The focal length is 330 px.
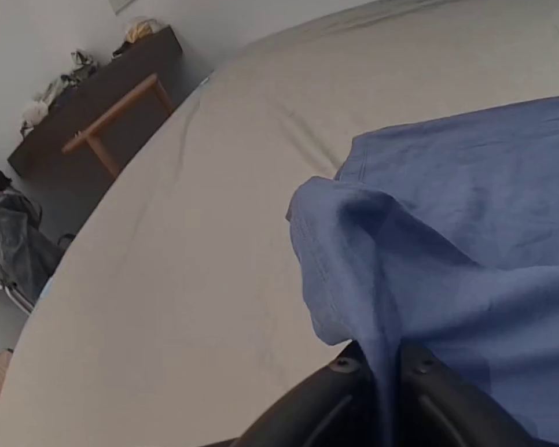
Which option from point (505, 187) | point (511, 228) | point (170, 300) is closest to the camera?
point (511, 228)

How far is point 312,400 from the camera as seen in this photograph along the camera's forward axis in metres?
0.077

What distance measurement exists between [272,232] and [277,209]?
0.036 metres

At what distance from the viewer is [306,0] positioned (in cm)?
106.9

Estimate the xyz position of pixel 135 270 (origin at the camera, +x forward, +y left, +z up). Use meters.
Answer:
(0.447, 0.206, -0.066)

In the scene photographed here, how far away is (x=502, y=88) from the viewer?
33.2 cm

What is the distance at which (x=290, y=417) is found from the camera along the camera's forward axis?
7.1 centimetres

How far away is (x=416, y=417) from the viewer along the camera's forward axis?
0.074 m

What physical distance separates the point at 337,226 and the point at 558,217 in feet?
0.650

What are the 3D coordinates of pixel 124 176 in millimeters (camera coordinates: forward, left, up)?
(766, 388, 104)

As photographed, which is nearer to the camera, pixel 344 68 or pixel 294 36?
pixel 344 68

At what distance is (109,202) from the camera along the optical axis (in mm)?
699

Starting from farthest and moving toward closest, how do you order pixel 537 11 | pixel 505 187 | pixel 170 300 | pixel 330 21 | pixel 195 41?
pixel 195 41, pixel 330 21, pixel 537 11, pixel 170 300, pixel 505 187

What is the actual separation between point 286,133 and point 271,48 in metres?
0.679

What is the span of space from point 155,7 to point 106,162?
30.83 inches

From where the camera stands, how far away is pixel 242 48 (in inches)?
49.13

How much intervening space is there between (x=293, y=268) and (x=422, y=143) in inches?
7.77

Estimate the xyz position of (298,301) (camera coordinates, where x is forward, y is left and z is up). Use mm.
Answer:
(277, -15, -66)

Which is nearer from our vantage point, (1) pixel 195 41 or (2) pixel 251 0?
(2) pixel 251 0

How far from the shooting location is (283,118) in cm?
53.9

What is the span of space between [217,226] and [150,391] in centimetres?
20.6

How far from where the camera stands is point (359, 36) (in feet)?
2.375

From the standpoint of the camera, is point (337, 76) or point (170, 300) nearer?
point (170, 300)
